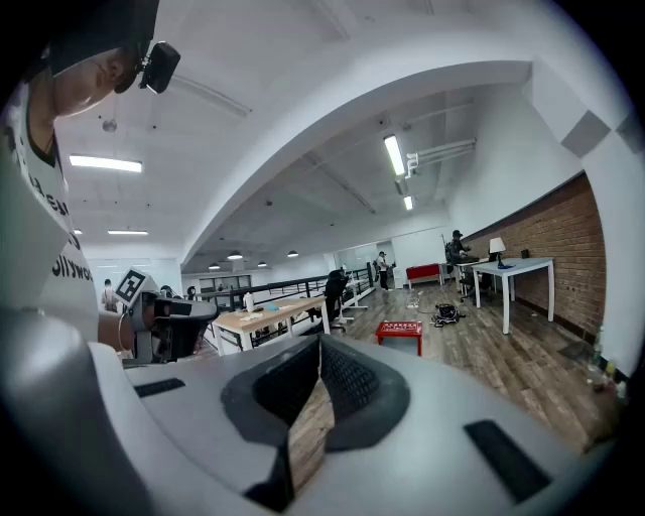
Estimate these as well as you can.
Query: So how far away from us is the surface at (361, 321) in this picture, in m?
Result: Depth: 2.607 meters.
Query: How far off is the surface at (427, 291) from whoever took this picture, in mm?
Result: Approximately 3430 millimeters.
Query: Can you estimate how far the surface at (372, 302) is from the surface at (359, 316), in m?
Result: Somewhere around 1.036 meters.
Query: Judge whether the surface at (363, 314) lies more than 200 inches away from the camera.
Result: No.
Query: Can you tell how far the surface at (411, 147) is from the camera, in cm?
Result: Looks like 199.9 centimeters.
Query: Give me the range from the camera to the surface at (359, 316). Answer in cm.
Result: About 291.1 centimeters.
